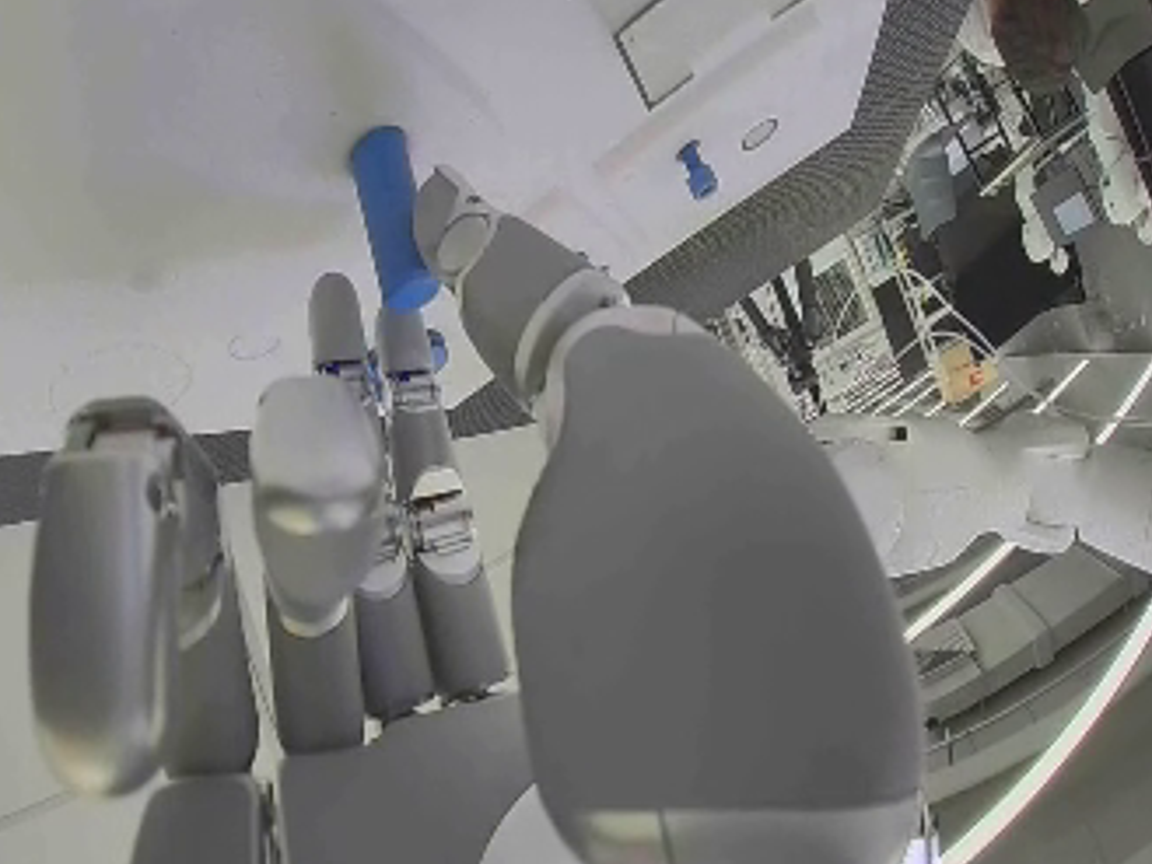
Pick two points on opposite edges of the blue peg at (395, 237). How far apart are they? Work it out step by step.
Physical span ≈ 4.2 cm
Endpoints: (373, 131), (410, 309)
Apparent span = √((410 − 373)² + (309 − 131)²) = 182 px
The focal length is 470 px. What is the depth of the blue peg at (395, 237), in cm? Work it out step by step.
Distance = focal length × physical span / apparent span = 470 × 4.2 / 182 = 10.8 cm
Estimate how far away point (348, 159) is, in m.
0.125
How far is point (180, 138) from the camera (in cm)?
8.8
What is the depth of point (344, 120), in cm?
11.3
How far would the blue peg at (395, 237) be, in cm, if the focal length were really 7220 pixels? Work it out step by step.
Distance = focal length × physical span / apparent span = 7220 × 4.2 / 182 = 166.6 cm
